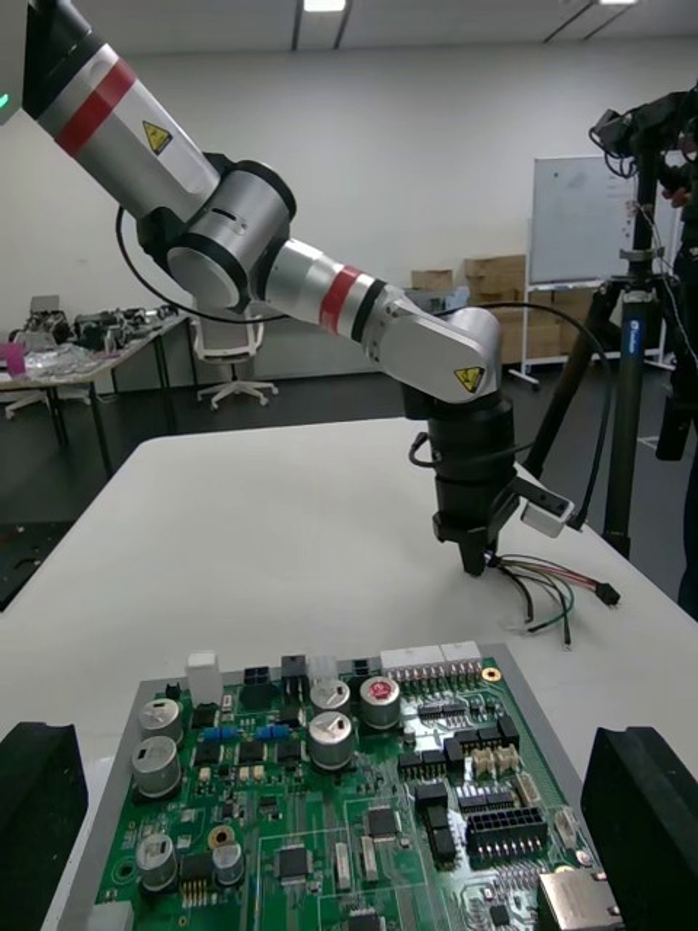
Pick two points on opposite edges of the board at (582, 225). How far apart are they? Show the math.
Actual size ≈ 87.1 cm
Endpoints: (582, 157), (582, 281)
Size in the image = 281 - 157 = 124 px
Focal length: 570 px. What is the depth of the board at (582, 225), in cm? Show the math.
Depth = focal length * actual size / size in the image = 570 * 87.1 / 124 = 400.4 cm
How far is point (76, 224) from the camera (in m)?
4.47
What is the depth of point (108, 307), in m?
4.63
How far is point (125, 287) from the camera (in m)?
4.61
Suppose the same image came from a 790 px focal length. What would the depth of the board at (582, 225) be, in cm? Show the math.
Depth = focal length * actual size / size in the image = 790 * 87.1 / 124 = 554.9 cm
